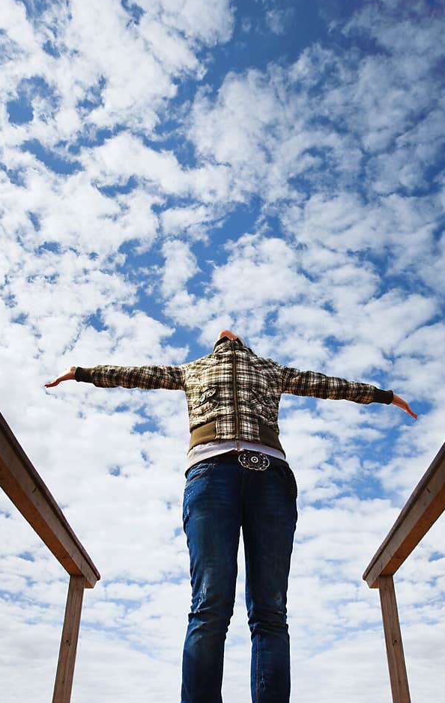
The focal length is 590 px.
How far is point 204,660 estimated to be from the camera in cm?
200

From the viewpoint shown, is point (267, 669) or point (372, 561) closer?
point (267, 669)

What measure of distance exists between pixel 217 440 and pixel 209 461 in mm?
99

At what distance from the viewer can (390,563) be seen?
9.26 ft

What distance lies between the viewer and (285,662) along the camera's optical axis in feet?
6.80

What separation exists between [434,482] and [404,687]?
117 centimetres

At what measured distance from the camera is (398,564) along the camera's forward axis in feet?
9.29

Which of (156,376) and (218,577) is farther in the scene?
(156,376)

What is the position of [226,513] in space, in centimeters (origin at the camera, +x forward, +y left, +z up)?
(224, -2, -64)

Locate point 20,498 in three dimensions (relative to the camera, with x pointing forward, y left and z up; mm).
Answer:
(2302, 798, -590)

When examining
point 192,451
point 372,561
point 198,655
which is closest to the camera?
point 198,655

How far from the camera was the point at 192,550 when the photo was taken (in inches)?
87.9

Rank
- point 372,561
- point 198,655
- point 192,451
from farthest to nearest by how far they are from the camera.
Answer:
point 372,561 → point 192,451 → point 198,655

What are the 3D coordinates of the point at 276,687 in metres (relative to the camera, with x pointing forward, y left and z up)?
(2.02, -0.20, -1.22)

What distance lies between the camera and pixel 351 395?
9.48 ft

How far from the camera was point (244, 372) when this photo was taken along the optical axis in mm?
2668

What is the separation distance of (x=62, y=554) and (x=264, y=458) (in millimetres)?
1153

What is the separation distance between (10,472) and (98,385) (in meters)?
0.77

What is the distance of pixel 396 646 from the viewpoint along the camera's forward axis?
2.73 m

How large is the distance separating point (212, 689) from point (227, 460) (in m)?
0.84

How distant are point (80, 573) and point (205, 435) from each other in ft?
3.79

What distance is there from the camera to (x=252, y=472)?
2.33 metres

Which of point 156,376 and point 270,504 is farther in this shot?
point 156,376
